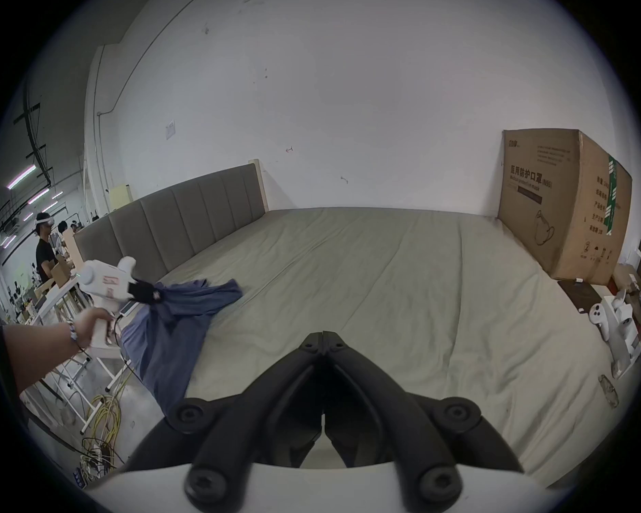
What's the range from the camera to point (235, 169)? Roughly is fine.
101 centimetres
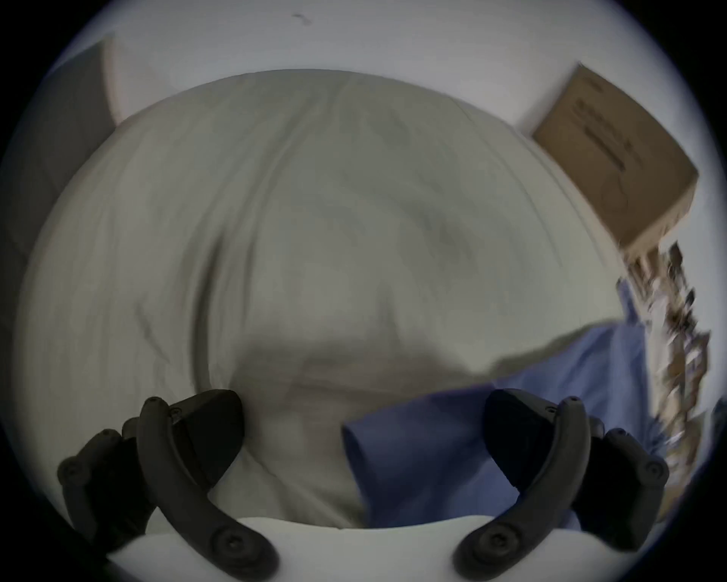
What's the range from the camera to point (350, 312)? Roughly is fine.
9 centimetres
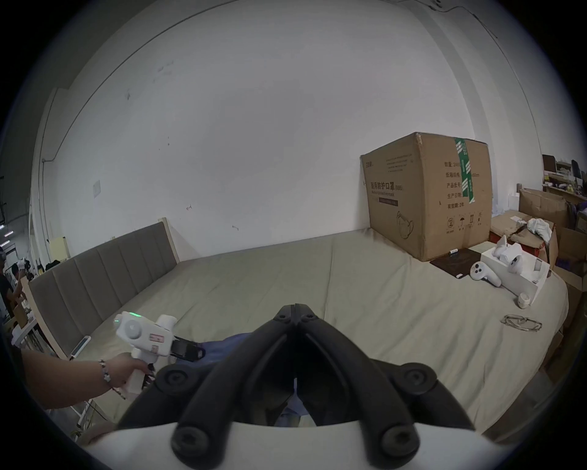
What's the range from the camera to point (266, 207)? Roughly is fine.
112 centimetres
